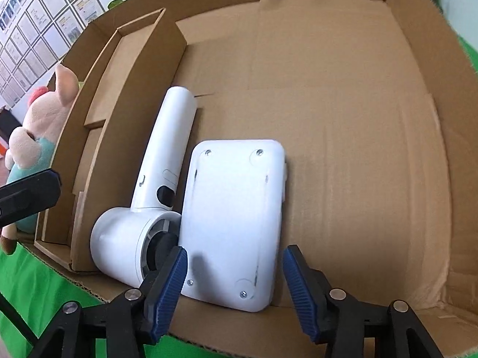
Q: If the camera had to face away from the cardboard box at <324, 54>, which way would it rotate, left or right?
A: left
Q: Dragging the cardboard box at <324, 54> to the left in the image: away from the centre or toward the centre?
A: toward the centre
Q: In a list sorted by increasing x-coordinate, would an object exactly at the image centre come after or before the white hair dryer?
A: after
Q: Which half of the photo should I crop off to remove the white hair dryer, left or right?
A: left
